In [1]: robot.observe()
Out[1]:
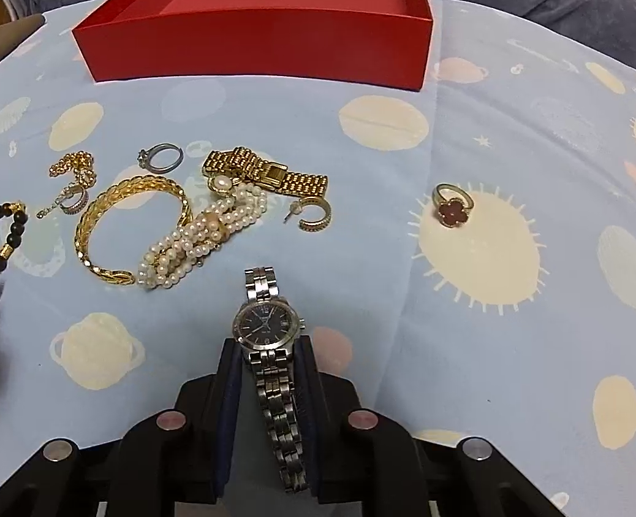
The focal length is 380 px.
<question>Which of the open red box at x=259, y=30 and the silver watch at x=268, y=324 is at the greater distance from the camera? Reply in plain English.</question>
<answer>The open red box is further away.</answer>
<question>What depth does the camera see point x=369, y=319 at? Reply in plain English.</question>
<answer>About 0.142 metres from the camera.</answer>
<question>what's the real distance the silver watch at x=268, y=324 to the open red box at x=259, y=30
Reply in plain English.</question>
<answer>The distance is about 0.170 metres.</answer>
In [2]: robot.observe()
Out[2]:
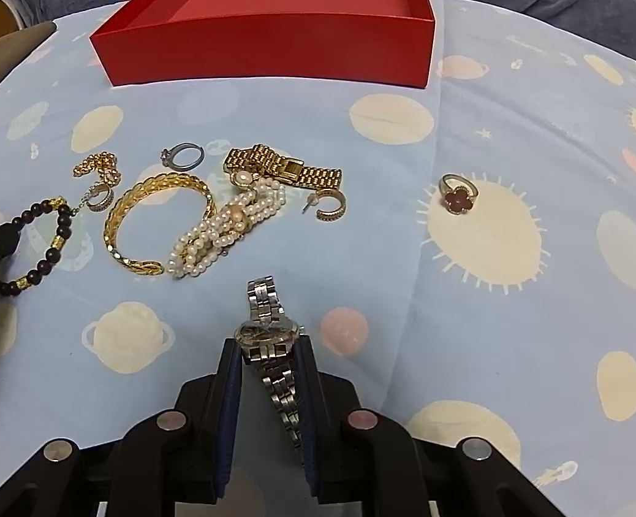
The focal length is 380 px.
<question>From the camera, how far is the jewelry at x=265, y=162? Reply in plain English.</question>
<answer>That's 0.181 metres.</answer>
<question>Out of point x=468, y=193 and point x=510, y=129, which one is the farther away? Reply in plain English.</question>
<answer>I think point x=510, y=129.</answer>
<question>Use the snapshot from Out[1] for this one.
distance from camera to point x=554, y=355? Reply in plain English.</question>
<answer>Its depth is about 0.133 metres.</answer>
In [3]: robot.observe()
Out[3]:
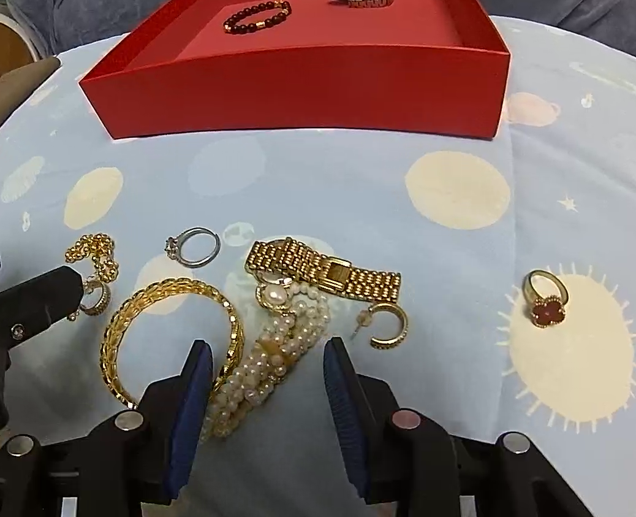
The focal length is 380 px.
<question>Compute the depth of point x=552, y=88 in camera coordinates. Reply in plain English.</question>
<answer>0.196 metres from the camera.</answer>
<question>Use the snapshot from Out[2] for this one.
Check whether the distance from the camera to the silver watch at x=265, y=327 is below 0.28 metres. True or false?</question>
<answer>True.</answer>
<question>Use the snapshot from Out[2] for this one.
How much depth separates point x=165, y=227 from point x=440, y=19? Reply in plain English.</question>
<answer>That's about 0.102 metres.</answer>
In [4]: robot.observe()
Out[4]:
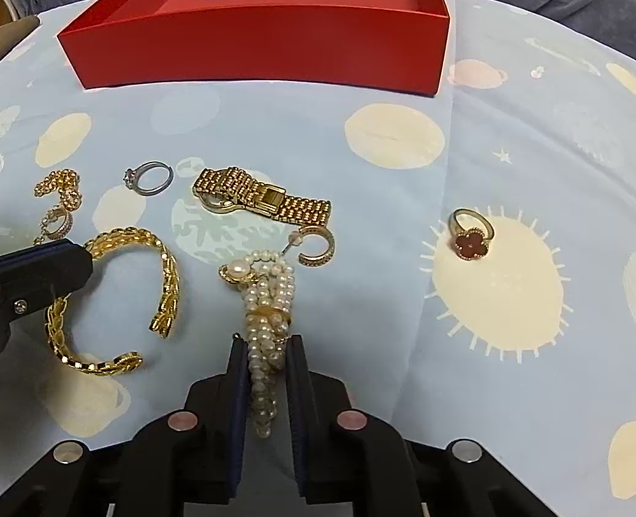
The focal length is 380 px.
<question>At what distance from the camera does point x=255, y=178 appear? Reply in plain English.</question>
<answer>0.166 metres from the camera.</answer>
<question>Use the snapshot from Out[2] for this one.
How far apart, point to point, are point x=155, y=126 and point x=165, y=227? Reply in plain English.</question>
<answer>roughly 0.085 metres</answer>
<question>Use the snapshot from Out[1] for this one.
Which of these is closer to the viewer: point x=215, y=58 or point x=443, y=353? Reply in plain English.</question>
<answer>Point x=443, y=353.</answer>
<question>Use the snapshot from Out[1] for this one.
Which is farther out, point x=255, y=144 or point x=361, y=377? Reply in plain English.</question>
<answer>Point x=255, y=144 is farther.</answer>
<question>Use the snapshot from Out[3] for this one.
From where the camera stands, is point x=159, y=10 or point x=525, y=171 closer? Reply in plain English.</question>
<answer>Point x=525, y=171 is nearer the lens.</answer>
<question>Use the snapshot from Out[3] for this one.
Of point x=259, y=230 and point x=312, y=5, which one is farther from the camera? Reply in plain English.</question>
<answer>Point x=312, y=5, I'd say.</answer>
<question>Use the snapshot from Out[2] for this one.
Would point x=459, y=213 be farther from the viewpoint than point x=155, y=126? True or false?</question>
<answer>False.</answer>
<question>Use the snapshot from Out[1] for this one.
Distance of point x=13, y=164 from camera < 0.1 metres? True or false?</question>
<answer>False.</answer>
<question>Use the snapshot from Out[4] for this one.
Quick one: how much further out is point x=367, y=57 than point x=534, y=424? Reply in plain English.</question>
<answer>Around 0.065 metres, I think.</answer>
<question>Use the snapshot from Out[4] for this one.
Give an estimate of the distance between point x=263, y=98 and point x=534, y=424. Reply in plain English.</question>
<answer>Straight line: 0.201 metres.</answer>
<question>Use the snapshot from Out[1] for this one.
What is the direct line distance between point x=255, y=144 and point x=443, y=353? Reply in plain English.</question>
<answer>0.136 metres or so.</answer>
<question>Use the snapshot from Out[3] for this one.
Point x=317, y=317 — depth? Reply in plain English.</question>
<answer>That's 0.136 metres.</answer>
